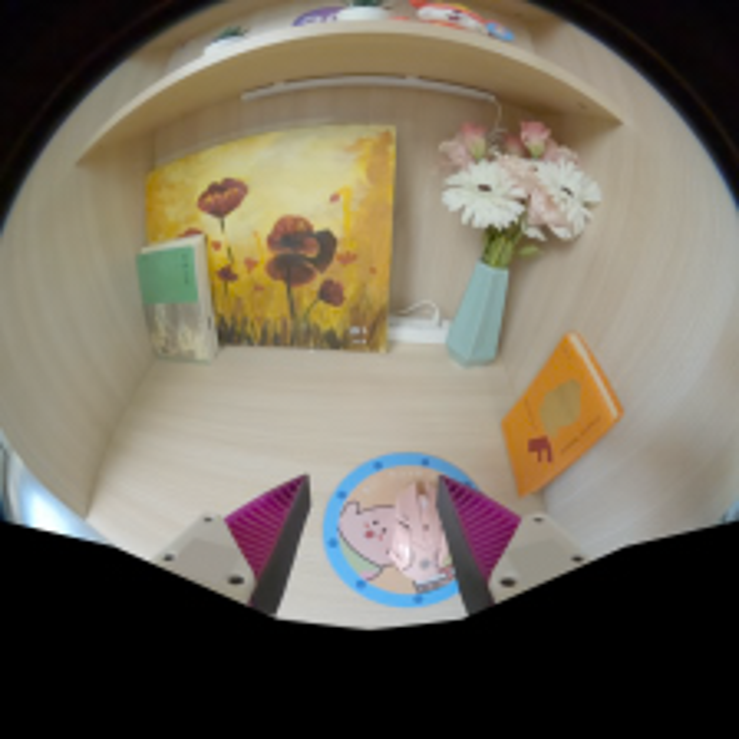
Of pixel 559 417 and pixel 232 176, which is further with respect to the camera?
pixel 232 176

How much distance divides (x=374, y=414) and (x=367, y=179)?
35.8 cm

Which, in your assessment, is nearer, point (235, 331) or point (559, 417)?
point (559, 417)

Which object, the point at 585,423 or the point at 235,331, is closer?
the point at 585,423

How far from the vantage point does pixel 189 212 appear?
38.7cm

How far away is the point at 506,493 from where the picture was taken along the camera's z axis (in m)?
0.34

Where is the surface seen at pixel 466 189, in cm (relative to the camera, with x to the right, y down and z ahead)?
(12.1, -22.3, 29.5)

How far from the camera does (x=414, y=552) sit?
0.26m

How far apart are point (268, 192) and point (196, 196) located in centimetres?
15.0

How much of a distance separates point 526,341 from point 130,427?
2.392 feet

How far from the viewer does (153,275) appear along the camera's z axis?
1.343 feet

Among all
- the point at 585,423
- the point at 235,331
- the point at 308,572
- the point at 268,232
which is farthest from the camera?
the point at 235,331

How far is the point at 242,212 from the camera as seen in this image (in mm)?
393

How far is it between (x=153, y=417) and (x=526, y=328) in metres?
0.68

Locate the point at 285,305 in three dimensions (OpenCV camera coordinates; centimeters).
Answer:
(-14.9, -11.1, 48.4)

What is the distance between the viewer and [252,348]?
54.0 cm

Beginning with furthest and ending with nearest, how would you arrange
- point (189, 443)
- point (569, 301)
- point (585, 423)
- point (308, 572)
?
point (189, 443) > point (569, 301) > point (308, 572) > point (585, 423)

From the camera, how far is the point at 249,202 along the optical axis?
0.38m

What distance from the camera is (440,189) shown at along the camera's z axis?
0.42 metres

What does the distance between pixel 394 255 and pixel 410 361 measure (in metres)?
0.20

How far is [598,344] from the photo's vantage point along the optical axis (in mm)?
252

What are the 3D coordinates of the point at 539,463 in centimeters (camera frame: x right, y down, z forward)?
(21.6, 12.1, 30.8)

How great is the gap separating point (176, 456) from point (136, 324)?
295 millimetres
